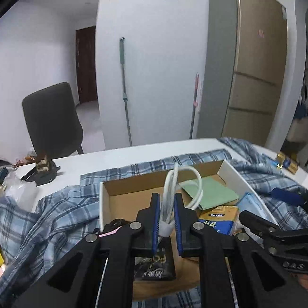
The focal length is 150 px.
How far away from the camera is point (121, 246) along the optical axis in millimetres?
60

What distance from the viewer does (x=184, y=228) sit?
7.6 cm

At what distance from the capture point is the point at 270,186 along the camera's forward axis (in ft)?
0.728

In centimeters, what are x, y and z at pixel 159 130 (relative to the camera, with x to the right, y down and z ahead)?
(4.9, -23.4, 142.2)

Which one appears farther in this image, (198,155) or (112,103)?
(112,103)

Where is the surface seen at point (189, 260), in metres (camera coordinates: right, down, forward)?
(0.045, 0.145, 0.155)

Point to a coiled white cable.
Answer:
(181, 190)

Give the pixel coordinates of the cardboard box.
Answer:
(244, 180)

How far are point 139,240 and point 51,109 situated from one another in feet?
3.103

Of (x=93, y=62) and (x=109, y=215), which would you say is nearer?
(x=109, y=215)

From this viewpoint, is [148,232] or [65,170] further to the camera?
[65,170]

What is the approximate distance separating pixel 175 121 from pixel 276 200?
1243mm

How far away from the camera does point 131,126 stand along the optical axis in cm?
136.0

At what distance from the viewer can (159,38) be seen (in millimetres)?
925

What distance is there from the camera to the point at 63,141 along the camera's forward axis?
88.0 cm

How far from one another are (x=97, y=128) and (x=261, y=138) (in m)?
2.324

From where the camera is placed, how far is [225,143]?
0.417 m

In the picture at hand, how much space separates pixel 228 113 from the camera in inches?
34.49

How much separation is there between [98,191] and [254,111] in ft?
3.602
